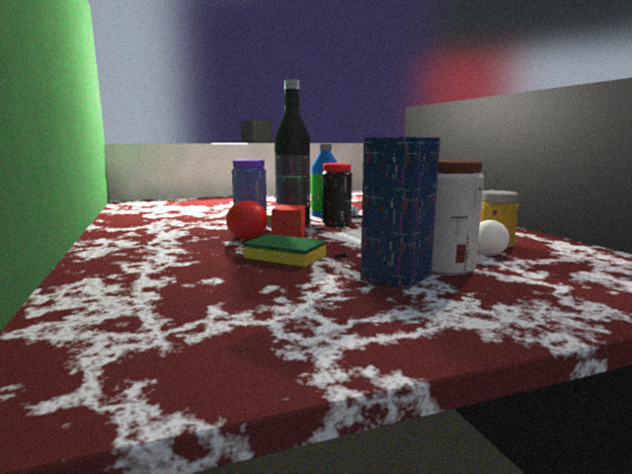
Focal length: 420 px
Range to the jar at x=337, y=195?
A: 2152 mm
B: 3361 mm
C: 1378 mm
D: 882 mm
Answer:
D: 882 mm
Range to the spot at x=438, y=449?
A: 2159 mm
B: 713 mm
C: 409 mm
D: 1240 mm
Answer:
D: 1240 mm
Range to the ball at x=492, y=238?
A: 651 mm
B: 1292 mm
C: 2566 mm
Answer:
A: 651 mm
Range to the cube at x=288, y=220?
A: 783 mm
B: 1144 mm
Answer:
A: 783 mm
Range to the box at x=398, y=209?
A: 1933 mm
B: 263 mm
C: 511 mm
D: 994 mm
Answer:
C: 511 mm
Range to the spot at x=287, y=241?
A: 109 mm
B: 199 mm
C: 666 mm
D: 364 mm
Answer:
C: 666 mm
